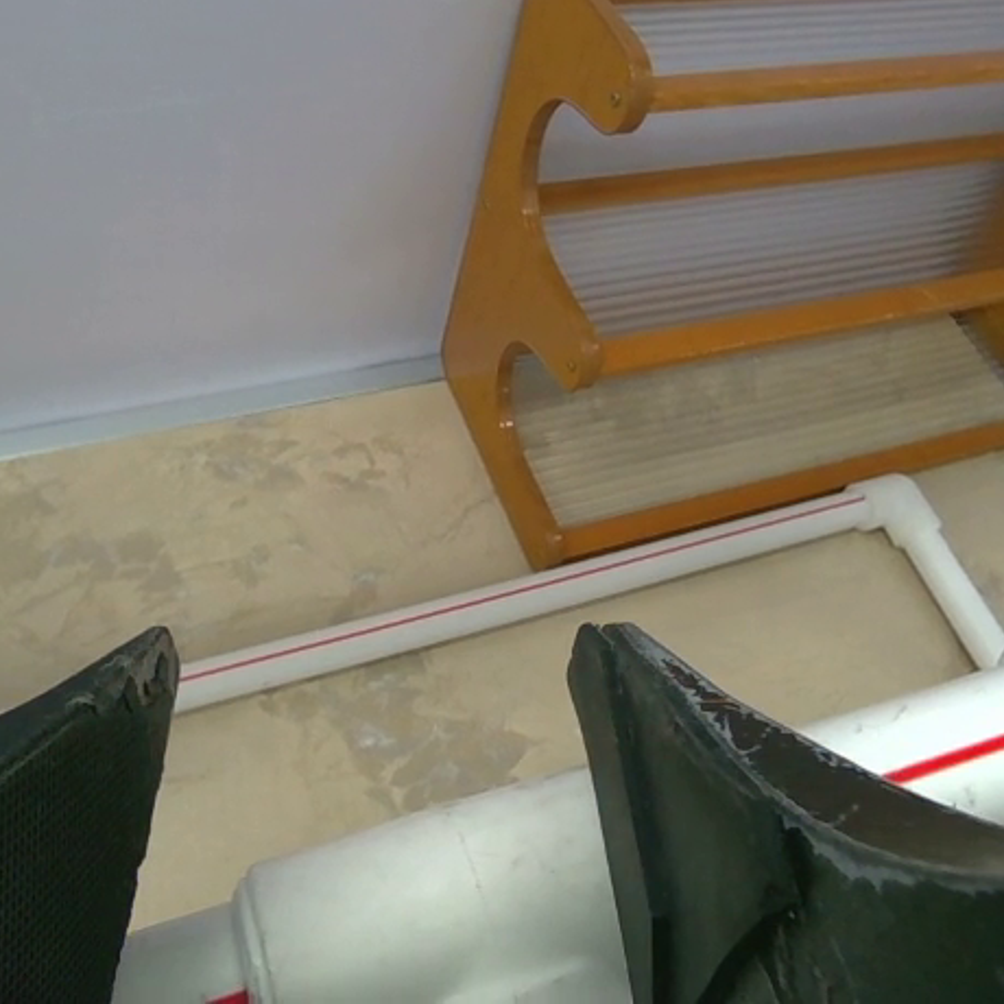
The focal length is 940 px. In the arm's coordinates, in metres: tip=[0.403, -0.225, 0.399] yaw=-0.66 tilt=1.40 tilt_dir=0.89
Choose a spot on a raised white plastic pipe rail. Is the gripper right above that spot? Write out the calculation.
Raised white plastic pipe rail: at (991, 730)
Spot straight below the gripper: (336, 950)
Error right in the image ≈ 0.100 m
Error up in the image ≈ -0.008 m (as if seen from straight overhead; perspective puts the point's pixel above the landing spot)
Image right, in the arm's axes = (cos(yaw), sin(yaw)) = (cos(-0.66), sin(-0.66)) = (0.790, -0.613)
Image up, in the arm's axes = (-sin(yaw), cos(yaw)) = (0.613, 0.790)
Move = error right × image right + error up × image up = 0.100 × (0.790, -0.613) + (-0.008) × (0.613, 0.790) = (0.074, -0.068) m
New position = tip + move = (0.403, -0.225) + (0.074, -0.068) = (0.477, -0.293) m
Length of the move = √(0.074² + (-0.068)²) = 0.100 m
Lined up (within 0.02 m)? 0.100 ≥ 0.02, so no
